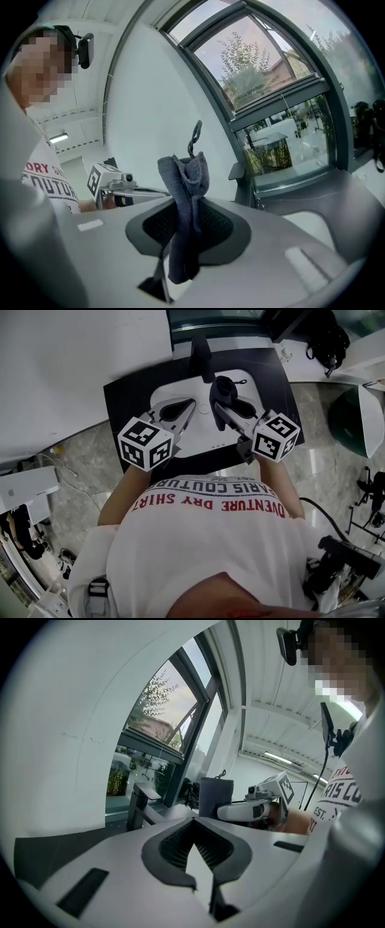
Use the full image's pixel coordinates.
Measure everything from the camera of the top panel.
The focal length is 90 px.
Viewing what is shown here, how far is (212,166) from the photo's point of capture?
0.410 metres

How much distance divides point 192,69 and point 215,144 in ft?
1.905

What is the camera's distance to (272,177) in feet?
1.968

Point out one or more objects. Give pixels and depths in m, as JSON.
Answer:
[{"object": "bunched cloth", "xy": [183, 199], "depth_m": 0.090}]

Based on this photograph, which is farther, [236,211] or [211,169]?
[211,169]

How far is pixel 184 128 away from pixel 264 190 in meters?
0.787

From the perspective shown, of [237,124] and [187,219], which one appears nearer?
[187,219]

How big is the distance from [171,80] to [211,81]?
295 mm

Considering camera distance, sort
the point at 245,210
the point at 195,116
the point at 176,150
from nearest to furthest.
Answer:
the point at 245,210 < the point at 195,116 < the point at 176,150

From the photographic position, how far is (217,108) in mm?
524

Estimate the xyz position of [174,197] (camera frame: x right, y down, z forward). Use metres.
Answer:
(-0.018, 0.049, 0.092)

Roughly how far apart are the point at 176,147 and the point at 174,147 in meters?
0.025

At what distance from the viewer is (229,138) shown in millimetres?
541

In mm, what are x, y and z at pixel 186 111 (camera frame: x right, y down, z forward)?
(-20, -190, 408)

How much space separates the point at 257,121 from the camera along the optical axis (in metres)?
0.458

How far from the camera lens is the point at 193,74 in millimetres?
514

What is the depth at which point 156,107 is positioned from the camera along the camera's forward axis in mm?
524

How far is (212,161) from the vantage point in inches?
15.77
